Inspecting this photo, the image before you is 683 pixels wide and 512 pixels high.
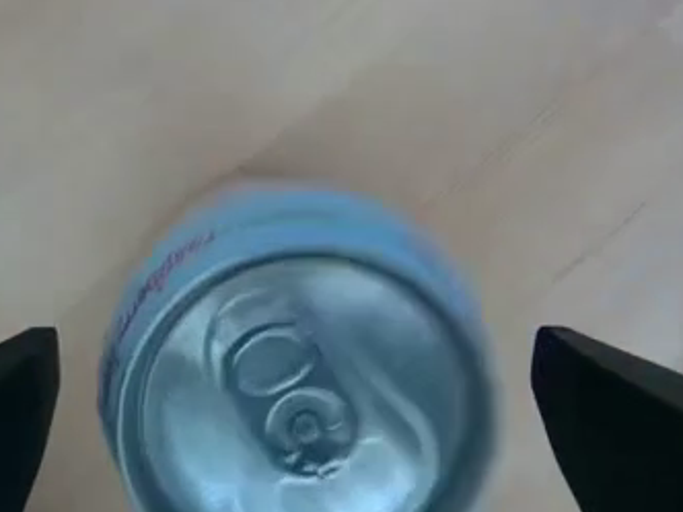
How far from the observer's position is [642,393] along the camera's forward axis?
3.44 inches

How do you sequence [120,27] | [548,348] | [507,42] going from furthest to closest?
[507,42]
[120,27]
[548,348]

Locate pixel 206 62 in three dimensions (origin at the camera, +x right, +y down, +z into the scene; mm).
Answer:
(-40, -58, 194)

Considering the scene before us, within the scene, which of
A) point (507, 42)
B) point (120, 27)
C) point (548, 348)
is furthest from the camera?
point (507, 42)

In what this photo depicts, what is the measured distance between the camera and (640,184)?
230 mm

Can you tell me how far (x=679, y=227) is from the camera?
235 mm

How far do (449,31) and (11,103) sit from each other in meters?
0.134

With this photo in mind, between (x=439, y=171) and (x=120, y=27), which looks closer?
(x=120, y=27)

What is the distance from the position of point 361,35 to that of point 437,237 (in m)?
0.067

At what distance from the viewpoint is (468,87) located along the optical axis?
21.3 cm

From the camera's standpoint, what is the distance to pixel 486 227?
222 mm

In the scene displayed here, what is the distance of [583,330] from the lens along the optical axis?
0.235 m

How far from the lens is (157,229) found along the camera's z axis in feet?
0.656

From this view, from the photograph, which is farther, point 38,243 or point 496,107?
point 496,107

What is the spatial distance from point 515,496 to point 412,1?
0.167m

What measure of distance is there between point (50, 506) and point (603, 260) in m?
0.198

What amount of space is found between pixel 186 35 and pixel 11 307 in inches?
3.93

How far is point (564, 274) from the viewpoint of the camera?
0.230 m

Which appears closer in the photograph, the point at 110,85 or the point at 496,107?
the point at 110,85

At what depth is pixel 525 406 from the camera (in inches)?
9.29

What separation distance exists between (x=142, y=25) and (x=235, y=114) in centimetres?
3.8

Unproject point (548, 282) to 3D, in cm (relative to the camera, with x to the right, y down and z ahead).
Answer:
(6.5, 0.8, 23.0)

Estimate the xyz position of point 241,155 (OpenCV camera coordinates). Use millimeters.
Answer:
(-31, -31, 202)
